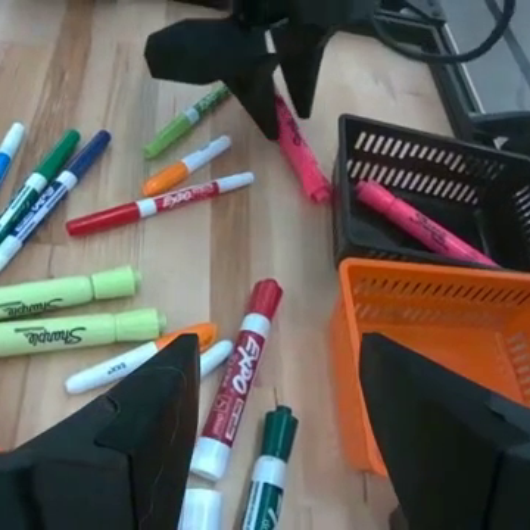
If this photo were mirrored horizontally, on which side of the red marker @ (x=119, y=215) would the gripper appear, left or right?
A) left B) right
A
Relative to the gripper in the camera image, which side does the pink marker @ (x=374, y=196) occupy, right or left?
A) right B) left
A
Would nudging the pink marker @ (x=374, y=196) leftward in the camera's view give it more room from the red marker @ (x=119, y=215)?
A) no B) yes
A
